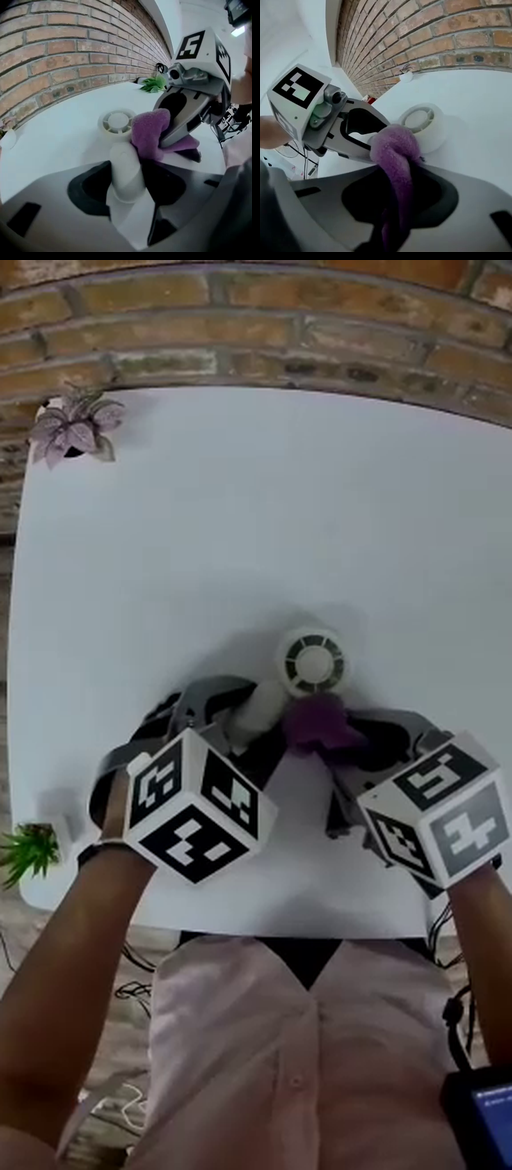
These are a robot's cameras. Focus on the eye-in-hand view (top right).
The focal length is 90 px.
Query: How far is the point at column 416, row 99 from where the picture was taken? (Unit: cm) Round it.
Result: 23
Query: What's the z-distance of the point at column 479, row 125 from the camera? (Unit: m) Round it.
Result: 0.08
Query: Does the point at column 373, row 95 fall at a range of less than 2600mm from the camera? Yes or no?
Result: Yes.
